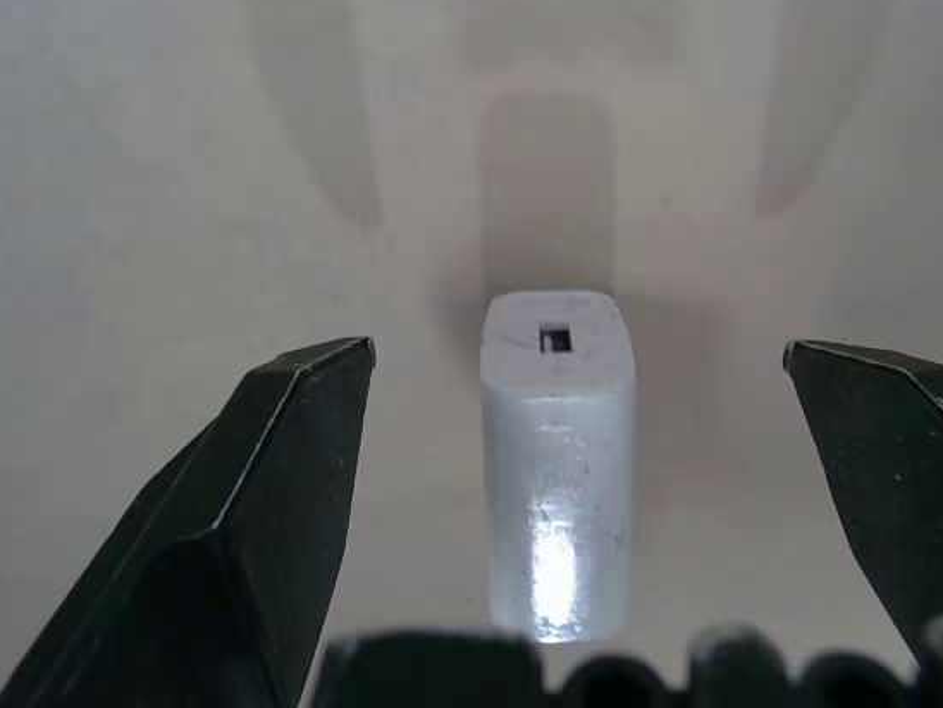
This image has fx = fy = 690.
Physically, the white charger located at 558,459 is about 0.057 m in length.
The white charger located at 558,459 is approximately 0.022 m in width.
Judging by eye, the white charger located at 558,459 is 0.099 m from the camera.
